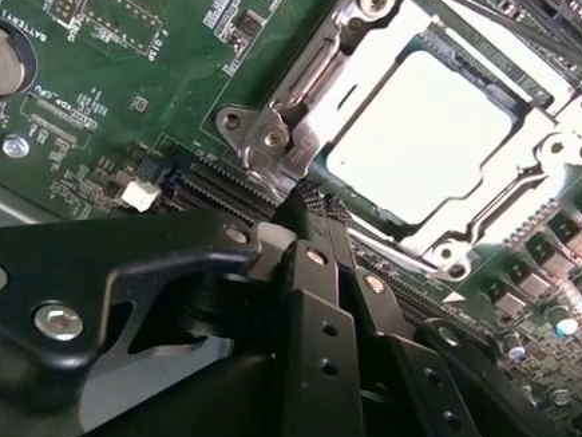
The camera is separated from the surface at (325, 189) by 0.17 metres.
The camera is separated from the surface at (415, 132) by 0.15 metres.
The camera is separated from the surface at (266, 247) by 0.12 metres.
